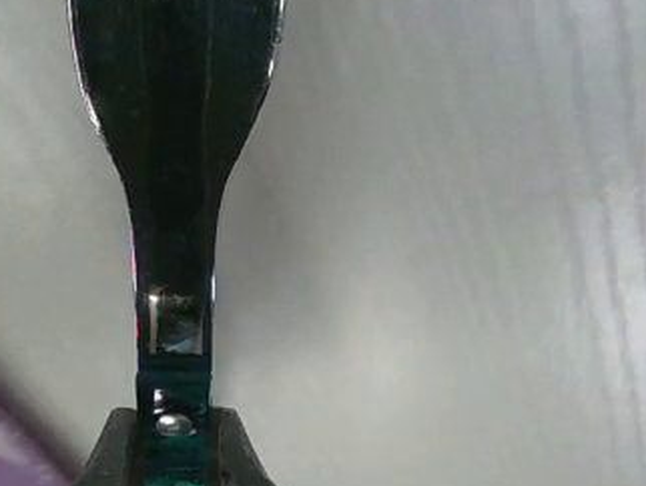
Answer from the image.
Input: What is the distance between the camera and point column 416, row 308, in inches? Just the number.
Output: 5.7
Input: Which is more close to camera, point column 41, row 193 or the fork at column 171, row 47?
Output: fork at column 171, row 47
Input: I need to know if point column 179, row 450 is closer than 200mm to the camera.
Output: yes
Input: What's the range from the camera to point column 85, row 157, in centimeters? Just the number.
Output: 12.2
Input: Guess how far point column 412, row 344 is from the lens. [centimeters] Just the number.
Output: 15.1
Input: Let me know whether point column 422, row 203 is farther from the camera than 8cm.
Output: yes
